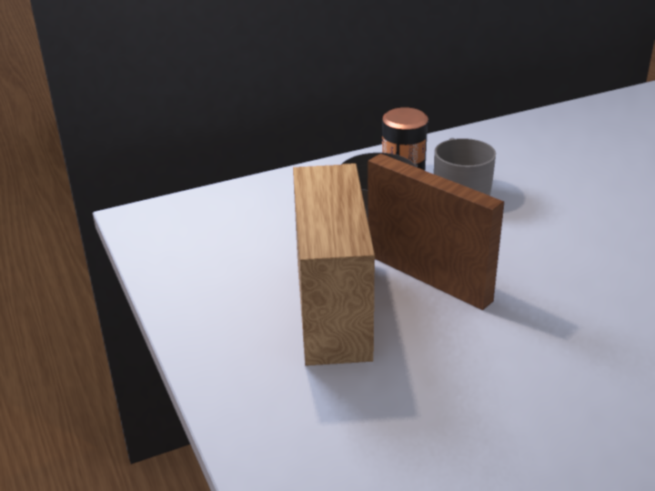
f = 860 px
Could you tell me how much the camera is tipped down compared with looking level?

34 deg.

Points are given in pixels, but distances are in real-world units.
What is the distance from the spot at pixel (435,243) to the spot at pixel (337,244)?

18.9 centimetres.

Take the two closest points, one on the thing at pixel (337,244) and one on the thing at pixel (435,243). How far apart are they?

1.9 centimetres.

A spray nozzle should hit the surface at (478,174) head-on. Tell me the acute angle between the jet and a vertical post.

89 deg.

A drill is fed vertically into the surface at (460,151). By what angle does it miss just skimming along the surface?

1 deg.

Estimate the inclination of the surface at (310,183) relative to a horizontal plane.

0 deg.

